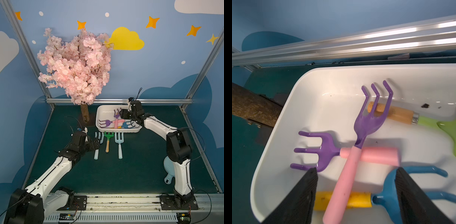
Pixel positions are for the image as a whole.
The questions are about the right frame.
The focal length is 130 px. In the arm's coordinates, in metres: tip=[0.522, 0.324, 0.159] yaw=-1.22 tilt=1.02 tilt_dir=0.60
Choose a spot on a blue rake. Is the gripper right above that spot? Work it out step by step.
Blue rake: pixel (383, 195)
Going straight down, the gripper lands at: (383, 182)
Offset right in the image ≈ 0.002 m
Offset up in the image ≈ -0.016 m
Image right, in the arm's axes = (cos(yaw), sin(yaw)) = (cos(-1.22), sin(-1.22)) = (0.344, -0.939)
Image up, in the arm's axes = (-sin(yaw), cos(yaw)) = (0.939, 0.344)
Move = offset right · image right + offset up · image up = 0.002 · (0.344, -0.939) + (-0.016) · (0.939, 0.344) = (-0.014, -0.007) m
New position = tip + move = (0.522, 0.324) + (-0.014, -0.007) = (0.508, 0.317) m
Distance to move = √((-0.014)² + (-0.007)²) = 0.016 m
Lined up (within 0.02 m)? 0.016 < 0.02, so yes
